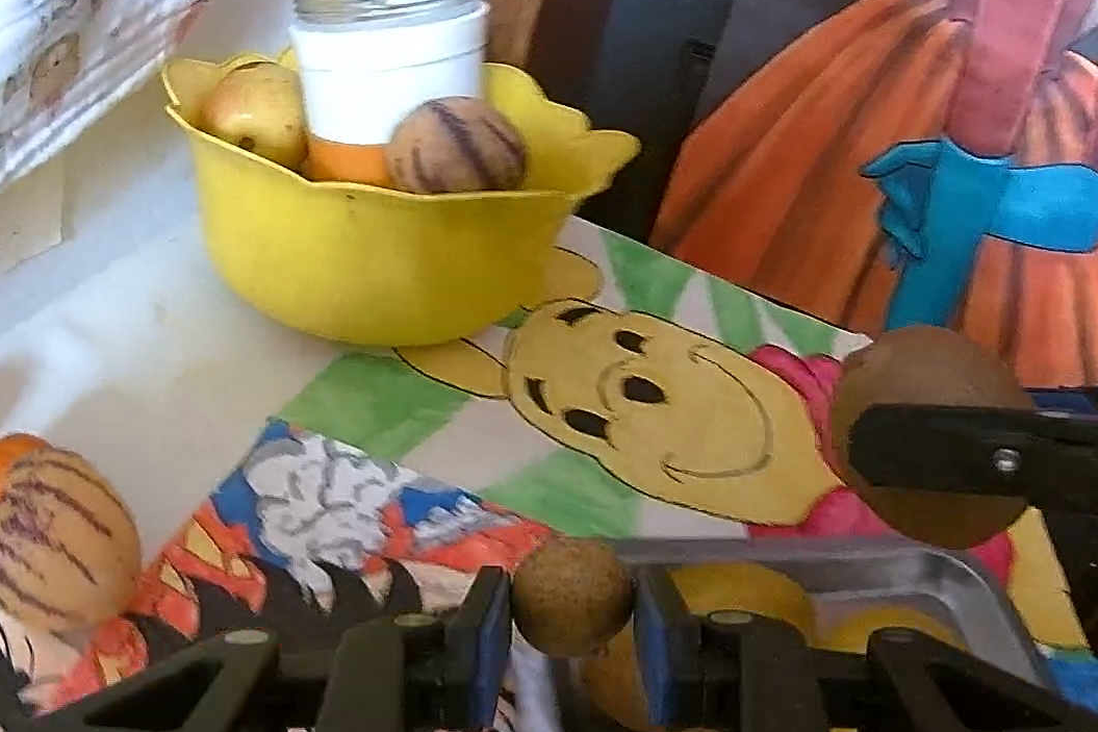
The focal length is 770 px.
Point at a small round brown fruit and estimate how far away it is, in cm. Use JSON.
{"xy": [570, 597], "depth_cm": 13.5}
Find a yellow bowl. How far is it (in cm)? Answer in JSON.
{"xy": [378, 261], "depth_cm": 28.7}
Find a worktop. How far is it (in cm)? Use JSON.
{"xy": [45, 345], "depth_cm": 28.3}
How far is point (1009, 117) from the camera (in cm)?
57.7
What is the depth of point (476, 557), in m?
0.267
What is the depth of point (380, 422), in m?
0.308
